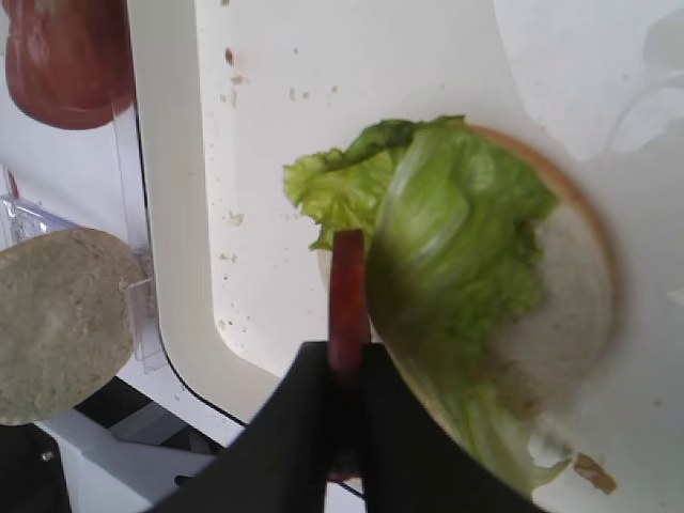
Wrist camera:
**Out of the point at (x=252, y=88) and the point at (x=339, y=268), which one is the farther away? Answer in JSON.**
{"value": "point at (x=252, y=88)"}

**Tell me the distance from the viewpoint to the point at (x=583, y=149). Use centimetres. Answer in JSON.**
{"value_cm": 13.5}

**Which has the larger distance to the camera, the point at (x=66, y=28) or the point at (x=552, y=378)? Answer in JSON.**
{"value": "point at (x=66, y=28)"}

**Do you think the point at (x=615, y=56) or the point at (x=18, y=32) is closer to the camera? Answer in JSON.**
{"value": "point at (x=615, y=56)"}

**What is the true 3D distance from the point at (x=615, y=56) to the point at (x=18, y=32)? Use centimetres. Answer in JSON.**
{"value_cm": 18.9}

